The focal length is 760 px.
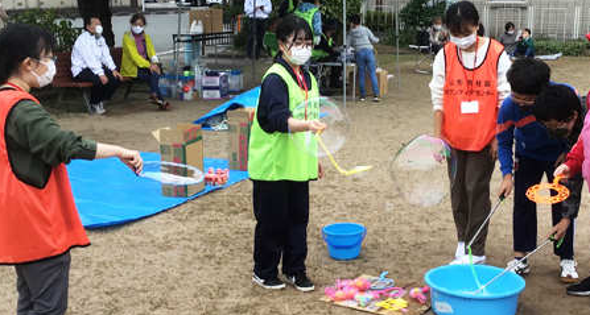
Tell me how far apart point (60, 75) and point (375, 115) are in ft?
15.3

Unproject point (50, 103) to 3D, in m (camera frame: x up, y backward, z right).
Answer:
(0.85, -12.08, -3.80)

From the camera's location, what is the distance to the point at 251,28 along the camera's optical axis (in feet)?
60.9

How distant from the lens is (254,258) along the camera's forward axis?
5066 millimetres

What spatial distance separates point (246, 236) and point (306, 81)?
64.1 inches

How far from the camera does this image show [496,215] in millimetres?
6436

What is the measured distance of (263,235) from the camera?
480 cm

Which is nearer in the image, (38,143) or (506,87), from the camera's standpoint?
(38,143)

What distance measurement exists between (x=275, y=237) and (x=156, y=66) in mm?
7527

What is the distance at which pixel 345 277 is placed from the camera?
5.12m

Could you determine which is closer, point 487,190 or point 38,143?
point 38,143

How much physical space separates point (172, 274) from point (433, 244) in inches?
76.6

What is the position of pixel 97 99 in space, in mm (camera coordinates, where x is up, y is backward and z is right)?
(855, -11352, -2903)

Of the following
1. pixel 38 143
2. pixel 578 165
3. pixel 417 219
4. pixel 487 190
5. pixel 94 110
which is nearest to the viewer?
pixel 38 143

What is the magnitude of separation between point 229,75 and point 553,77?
6507 mm

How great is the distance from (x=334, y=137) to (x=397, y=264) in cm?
123

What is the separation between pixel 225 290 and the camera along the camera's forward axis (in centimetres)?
490

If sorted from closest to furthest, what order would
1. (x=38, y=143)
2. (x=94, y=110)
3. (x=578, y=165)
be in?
(x=38, y=143) < (x=578, y=165) < (x=94, y=110)

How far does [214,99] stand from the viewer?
42.1 ft

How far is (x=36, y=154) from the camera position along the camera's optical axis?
329 cm

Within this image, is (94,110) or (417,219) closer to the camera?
(417,219)

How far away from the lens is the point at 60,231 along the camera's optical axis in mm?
3396

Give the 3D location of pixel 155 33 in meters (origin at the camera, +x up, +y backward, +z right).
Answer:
(4.05, -25.06, -4.55)
